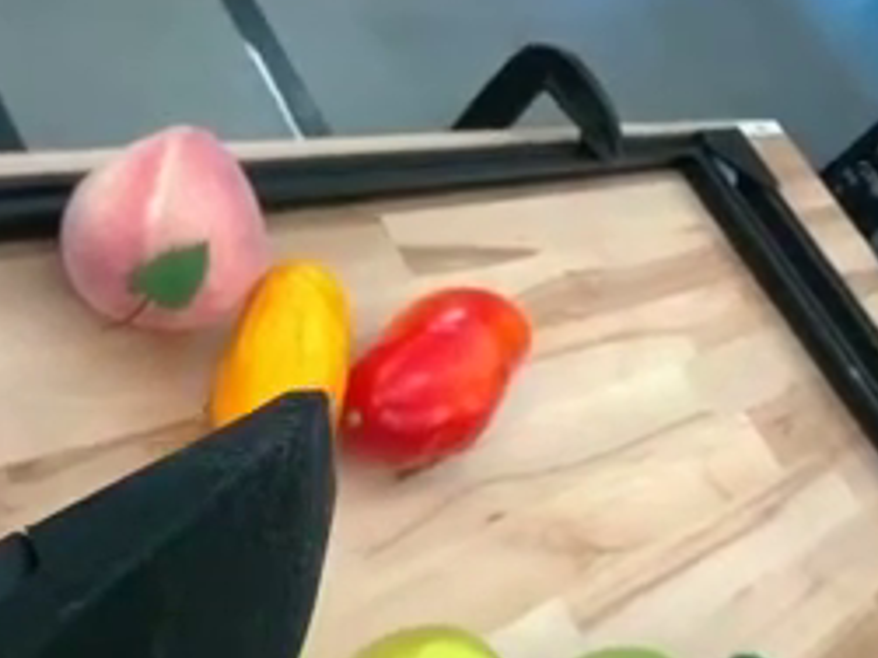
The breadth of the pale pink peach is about 77 mm.
